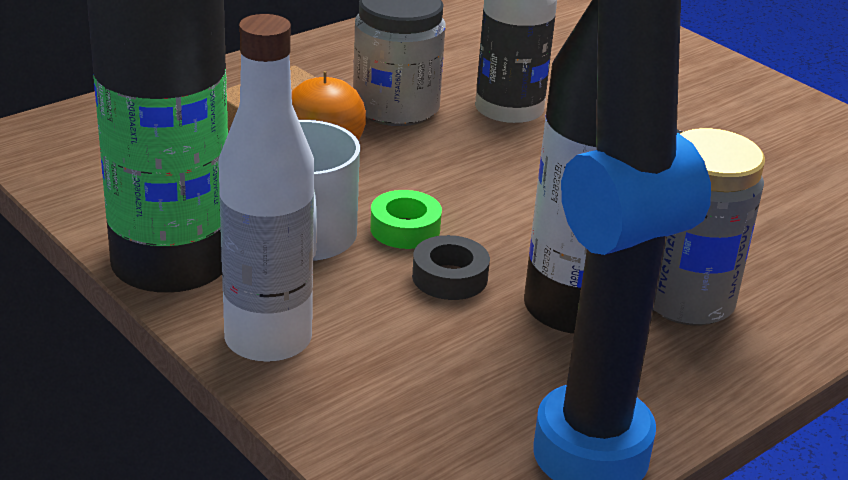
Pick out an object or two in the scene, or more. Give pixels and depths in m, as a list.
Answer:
- bottle (266, 204): 0.825 m

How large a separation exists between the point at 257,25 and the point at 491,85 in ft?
1.383

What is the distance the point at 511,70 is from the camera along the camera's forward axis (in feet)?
3.819

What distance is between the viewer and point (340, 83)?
1.102 meters

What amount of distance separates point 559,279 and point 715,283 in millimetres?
110

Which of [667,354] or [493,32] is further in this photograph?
[493,32]

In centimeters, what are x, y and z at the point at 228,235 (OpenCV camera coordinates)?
(-12.4, -0.3, 85.0)

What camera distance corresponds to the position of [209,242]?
37.24 inches

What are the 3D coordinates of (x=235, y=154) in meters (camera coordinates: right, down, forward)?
(-0.116, -0.052, 0.819)

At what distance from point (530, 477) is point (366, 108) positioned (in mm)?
455

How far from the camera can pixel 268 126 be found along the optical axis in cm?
80.9

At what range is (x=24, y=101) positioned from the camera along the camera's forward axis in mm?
1373

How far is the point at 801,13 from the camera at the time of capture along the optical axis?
3.636 meters

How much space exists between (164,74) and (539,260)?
283 mm

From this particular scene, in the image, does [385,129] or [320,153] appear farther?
[385,129]

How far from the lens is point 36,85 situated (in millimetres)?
1373

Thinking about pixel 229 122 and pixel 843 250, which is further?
pixel 229 122

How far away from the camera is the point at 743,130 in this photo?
47.43 inches
